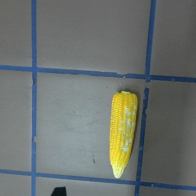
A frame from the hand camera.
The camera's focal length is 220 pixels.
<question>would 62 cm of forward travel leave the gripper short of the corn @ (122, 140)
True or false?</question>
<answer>false</answer>
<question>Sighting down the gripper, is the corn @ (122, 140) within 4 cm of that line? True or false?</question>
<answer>true</answer>
